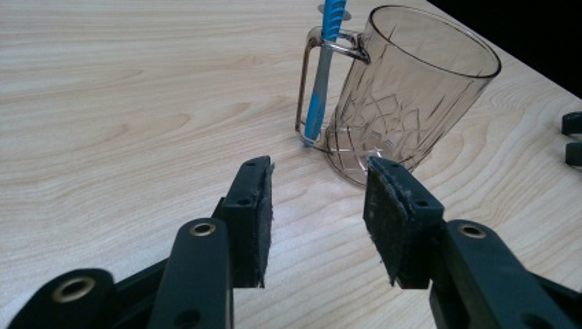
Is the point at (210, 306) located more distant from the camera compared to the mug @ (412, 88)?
no
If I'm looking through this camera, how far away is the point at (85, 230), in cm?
15.4 cm
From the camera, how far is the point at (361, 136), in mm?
190 mm
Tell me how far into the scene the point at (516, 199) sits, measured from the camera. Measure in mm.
247 mm
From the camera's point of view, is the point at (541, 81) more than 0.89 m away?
no
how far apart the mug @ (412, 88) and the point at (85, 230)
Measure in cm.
18.5 cm
